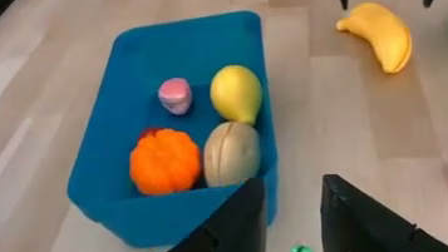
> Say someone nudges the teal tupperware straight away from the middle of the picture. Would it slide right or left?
left
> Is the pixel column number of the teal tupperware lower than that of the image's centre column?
yes
